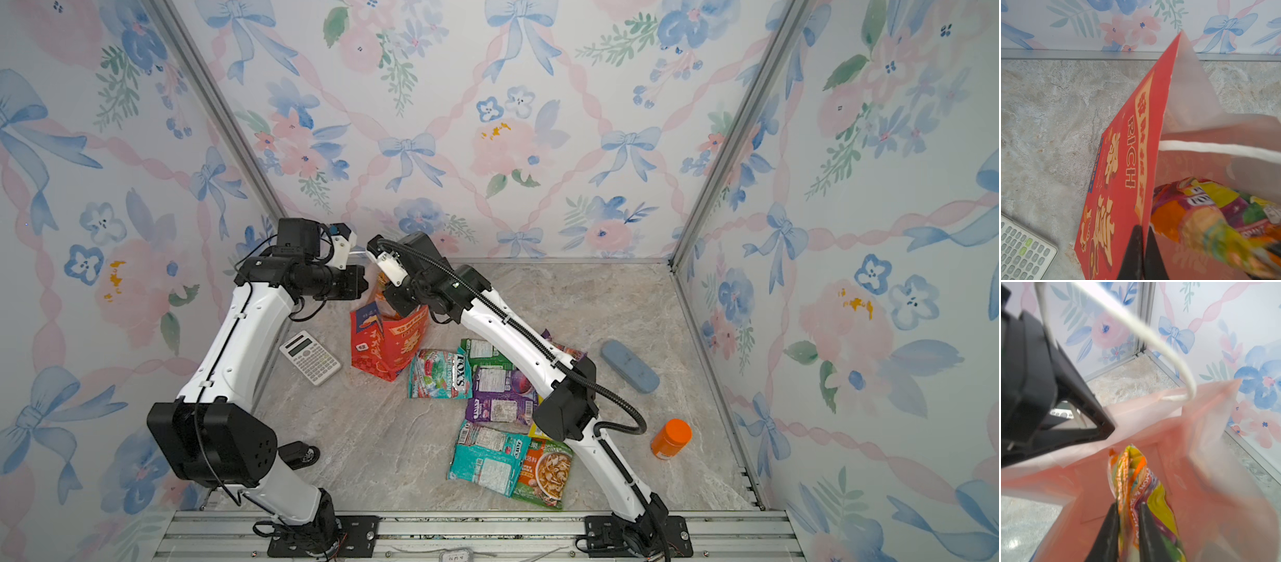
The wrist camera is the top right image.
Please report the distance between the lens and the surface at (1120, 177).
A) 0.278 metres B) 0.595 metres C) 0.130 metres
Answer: C) 0.130 metres
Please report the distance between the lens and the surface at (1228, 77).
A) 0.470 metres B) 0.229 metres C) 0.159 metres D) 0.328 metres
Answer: A) 0.470 metres
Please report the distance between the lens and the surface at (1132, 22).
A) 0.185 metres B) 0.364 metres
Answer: B) 0.364 metres
